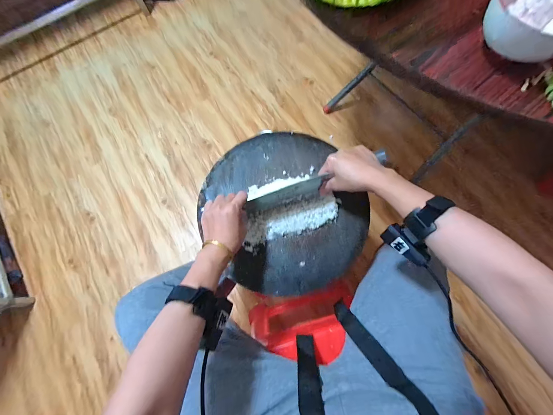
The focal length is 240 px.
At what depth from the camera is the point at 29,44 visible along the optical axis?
1.328 meters

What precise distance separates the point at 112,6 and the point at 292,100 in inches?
48.64

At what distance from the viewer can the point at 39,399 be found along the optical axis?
0.871 meters

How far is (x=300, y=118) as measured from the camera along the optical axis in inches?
45.30

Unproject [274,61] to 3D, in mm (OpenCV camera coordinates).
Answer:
(-9, -751, 1260)

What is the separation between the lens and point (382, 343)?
0.393 m

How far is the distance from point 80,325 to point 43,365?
0.195 m

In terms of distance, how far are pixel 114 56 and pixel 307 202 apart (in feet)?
4.849

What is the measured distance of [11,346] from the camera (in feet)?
2.889

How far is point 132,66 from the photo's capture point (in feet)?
4.200

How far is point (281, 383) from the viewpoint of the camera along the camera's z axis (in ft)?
1.201

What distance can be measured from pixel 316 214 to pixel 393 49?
0.286 metres

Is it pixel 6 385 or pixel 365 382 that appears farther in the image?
pixel 6 385

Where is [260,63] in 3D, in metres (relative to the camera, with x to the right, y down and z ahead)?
(-0.082, -0.745, 1.263)

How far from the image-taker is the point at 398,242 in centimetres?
35.7

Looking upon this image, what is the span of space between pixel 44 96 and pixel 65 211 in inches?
26.05

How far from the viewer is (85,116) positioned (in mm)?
1188

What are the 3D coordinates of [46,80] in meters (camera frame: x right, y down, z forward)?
(-1.209, -0.670, 1.285)

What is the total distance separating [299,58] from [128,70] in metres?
0.892

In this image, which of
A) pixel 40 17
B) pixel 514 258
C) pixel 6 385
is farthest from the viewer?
pixel 40 17

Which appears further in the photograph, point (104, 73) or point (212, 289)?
point (104, 73)

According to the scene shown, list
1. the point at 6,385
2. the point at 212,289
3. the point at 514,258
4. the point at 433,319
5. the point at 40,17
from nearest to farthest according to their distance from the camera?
the point at 514,258, the point at 212,289, the point at 433,319, the point at 6,385, the point at 40,17

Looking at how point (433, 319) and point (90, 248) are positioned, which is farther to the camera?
point (90, 248)
